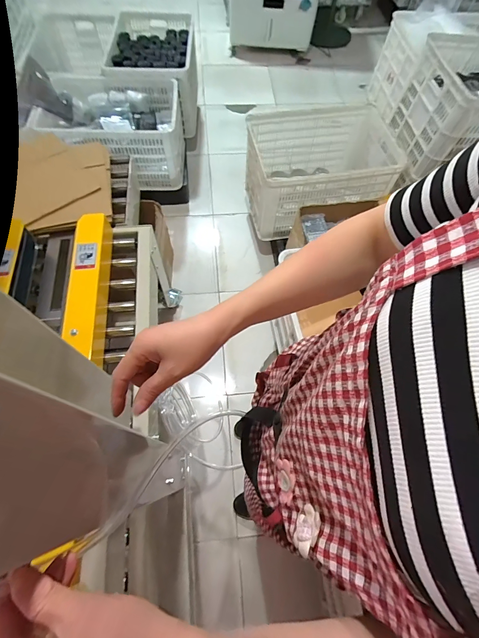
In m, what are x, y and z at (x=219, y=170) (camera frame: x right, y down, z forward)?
(-0.123, -0.901, 1.897)

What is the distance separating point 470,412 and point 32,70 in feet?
6.242

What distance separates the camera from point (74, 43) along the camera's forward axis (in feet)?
6.202

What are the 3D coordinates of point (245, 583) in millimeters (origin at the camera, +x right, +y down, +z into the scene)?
(23, 920, 1091)

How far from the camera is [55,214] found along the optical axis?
956mm

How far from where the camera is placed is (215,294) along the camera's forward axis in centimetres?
150.8

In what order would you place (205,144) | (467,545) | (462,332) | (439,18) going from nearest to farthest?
(467,545)
(462,332)
(439,18)
(205,144)

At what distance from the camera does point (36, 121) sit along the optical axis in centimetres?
137.3

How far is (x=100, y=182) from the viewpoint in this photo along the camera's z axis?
40.54 inches

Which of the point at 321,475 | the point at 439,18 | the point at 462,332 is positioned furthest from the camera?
the point at 439,18

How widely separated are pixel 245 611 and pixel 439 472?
4.112ft

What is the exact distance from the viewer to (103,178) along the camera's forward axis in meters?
1.047

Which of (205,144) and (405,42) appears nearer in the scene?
(405,42)

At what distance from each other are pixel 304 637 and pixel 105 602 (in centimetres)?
13.3

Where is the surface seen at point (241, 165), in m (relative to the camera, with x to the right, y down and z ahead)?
(0.012, -0.920, 1.874)

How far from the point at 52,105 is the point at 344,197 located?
54.69 inches

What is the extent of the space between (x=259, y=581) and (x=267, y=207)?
1459 millimetres

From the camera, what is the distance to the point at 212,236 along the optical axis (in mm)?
1677

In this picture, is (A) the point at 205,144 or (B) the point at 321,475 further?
(A) the point at 205,144

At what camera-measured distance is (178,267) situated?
1.531m

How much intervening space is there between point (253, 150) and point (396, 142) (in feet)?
2.093

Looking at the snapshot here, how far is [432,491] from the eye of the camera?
0.138 m

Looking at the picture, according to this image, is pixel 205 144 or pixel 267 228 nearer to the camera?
pixel 267 228
